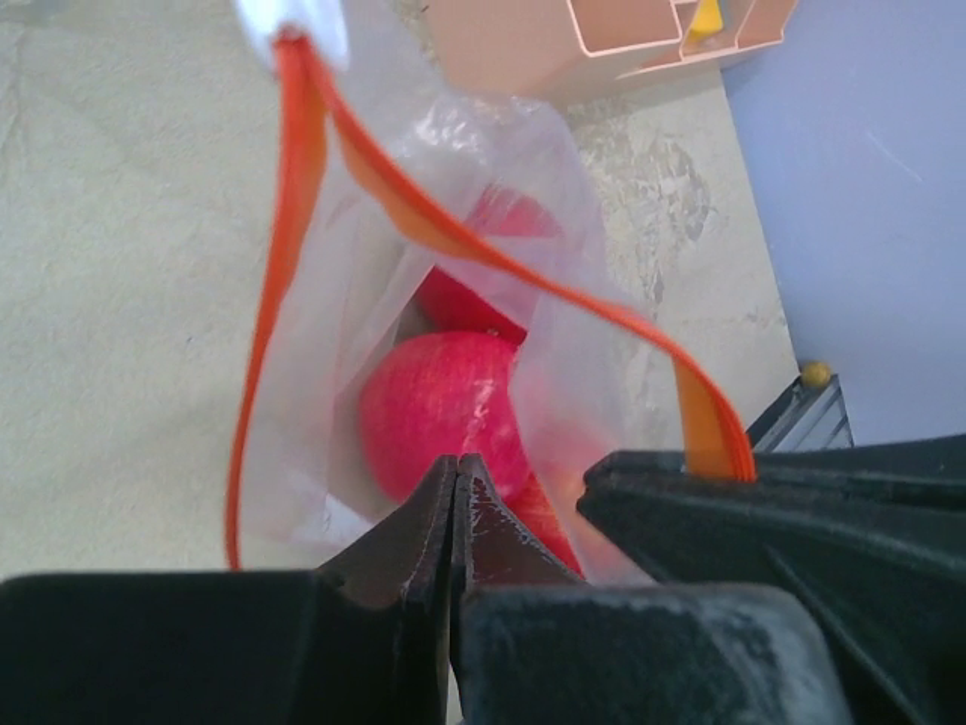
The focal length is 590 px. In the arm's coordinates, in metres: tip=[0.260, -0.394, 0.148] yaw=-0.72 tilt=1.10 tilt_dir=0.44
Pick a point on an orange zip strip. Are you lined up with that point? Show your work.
Orange zip strip: pixel (716, 441)
Going straight down, the gripper lands at: (281, 457)
Error right in the image ≈ 0.020 m
Error up in the image ≈ 0.006 m
Image right, in the arm's axes = (cos(yaw), sin(yaw)) = (cos(-0.72), sin(-0.72)) = (0.752, -0.659)
Image up, in the arm's axes = (-sin(yaw), cos(yaw)) = (0.659, 0.752)
Move = error right × image right + error up × image up = 0.020 × (0.752, -0.659) + 0.006 × (0.659, 0.752) = (0.019, -0.009) m
New position = tip + move = (0.260, -0.394) + (0.019, -0.009) = (0.279, -0.403) m
Length of the move = √(0.019² + (-0.009)²) = 0.021 m
Lined up (within 0.02 m)? 0.021 ≥ 0.02, so no
